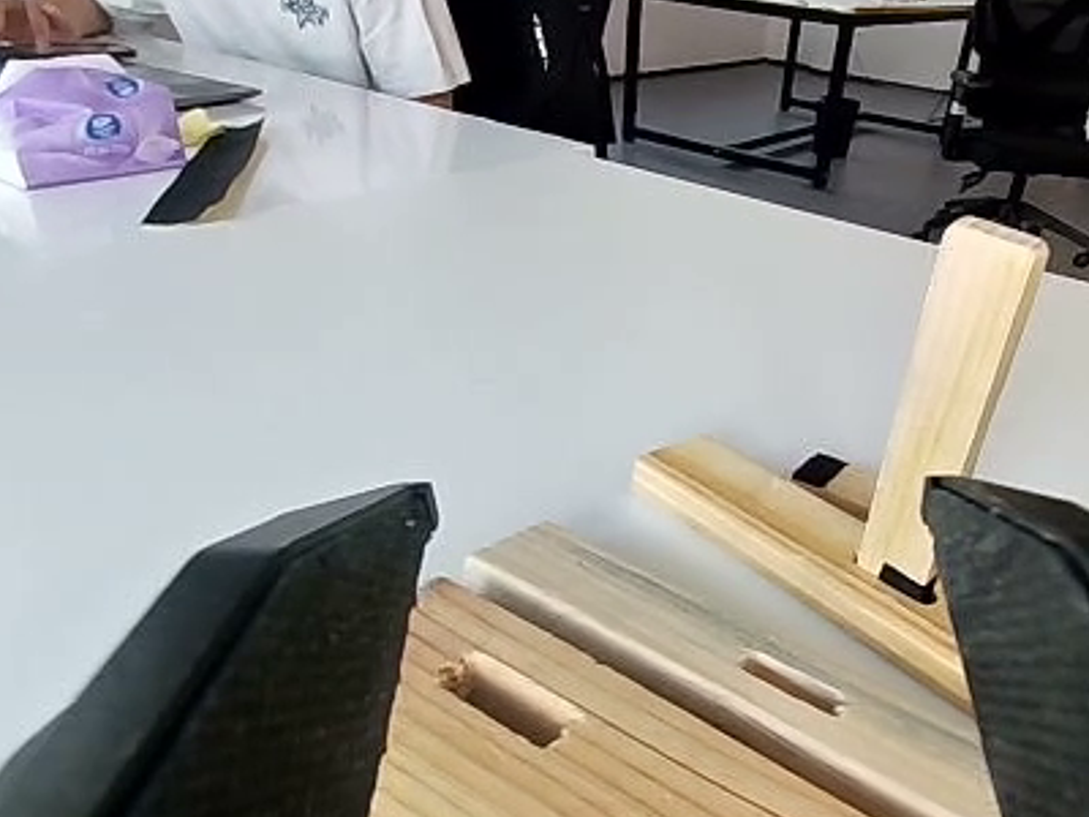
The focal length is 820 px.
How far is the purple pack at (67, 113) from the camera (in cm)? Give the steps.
Actual span ≈ 8.5 cm
Edge pixels: (62, 58), (75, 183)
Apparent span = √((75 − 62)² + (183 − 58)²) = 126 px
Distance from the camera = focal length × actual span ÷ apparent span = 820 × 8.5 ÷ 126 = 55.3 cm
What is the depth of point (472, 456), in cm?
34.6
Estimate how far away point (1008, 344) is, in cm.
22.2
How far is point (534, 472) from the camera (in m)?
0.34
